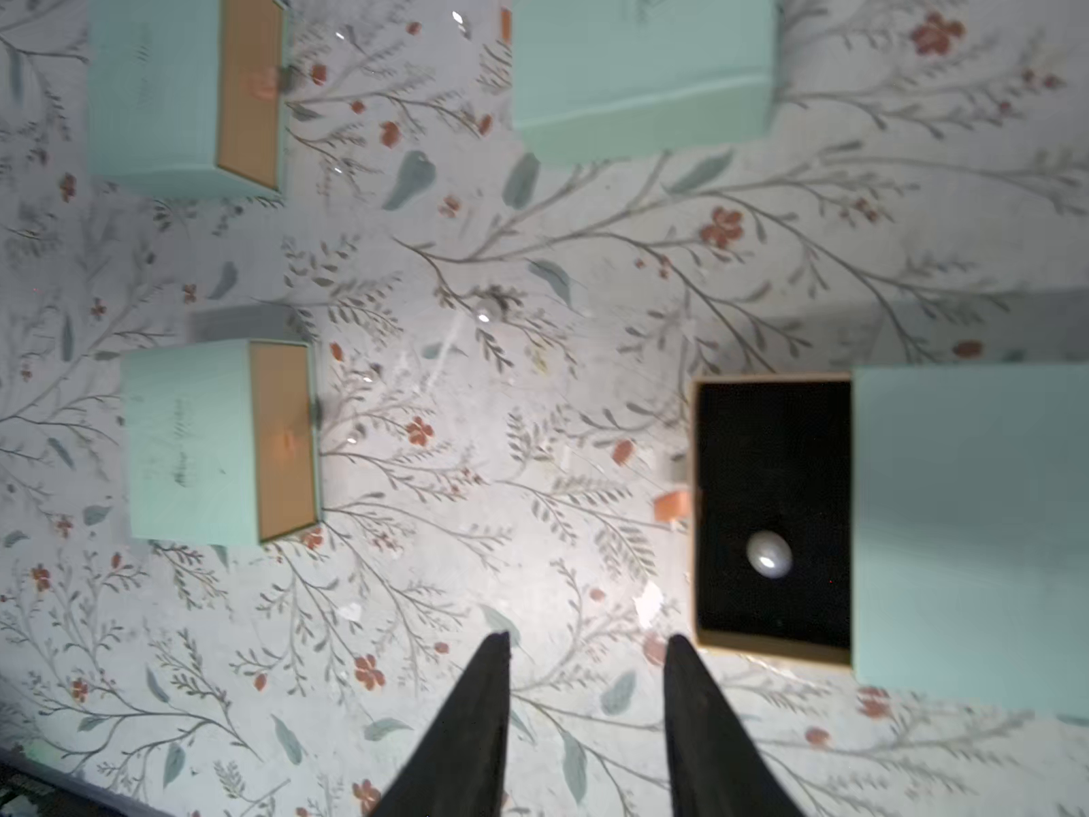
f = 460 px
<question>Tell me if the box at pixel column 217, row 401 would slide into a 5.2 cm opening without touching the sides.
1: No
2: Yes</question>
<answer>1</answer>
<question>Tell me the distance from the viewpoint to the box at pixel column 217, row 401.
1: 101.2 cm
2: 10.0 cm
3: 21.6 cm
4: 46.7 cm</question>
<answer>3</answer>
